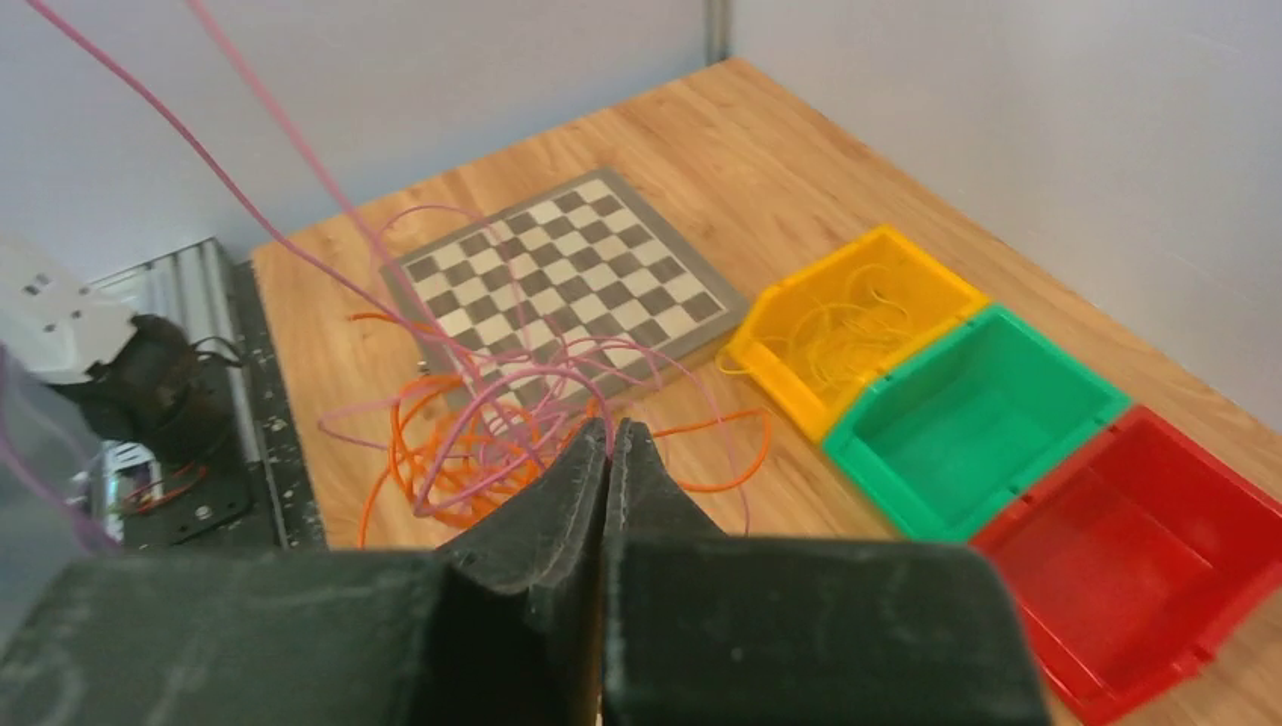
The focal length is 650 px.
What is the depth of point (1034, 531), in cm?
48.3
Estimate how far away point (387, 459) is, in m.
0.58
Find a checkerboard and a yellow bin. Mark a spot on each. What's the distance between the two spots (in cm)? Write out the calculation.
Checkerboard: at (616, 280), depth ≈ 65.0 cm
Yellow bin: at (851, 313), depth ≈ 61.8 cm
Offset across the image ≈ 22.8 cm
Depth offset = 65.0 - 61.8 = 3.2 cm
Straight-line distance = √(offset across the image² + depth offset²) = √(22.8² + 3.2²) = 23.0 cm
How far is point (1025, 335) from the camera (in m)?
0.50
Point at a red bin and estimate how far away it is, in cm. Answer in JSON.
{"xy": [1133, 548], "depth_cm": 47.0}
